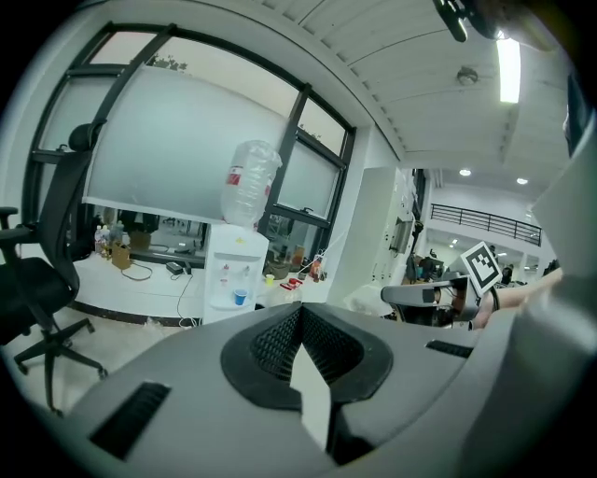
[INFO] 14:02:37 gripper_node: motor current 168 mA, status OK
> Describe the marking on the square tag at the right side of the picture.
It has a black-and-white pattern of blocky squares, like a fiducial marker.
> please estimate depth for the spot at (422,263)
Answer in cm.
214 cm
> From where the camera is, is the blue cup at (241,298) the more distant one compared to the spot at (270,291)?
Nope
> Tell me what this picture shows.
A fisheye view from a gripper shows a bright indoor room with a water dispenser, an office chair, large windows, and a mezzanine railing in the background.
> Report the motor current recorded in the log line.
168 mA
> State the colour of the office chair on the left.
The office chair is black.
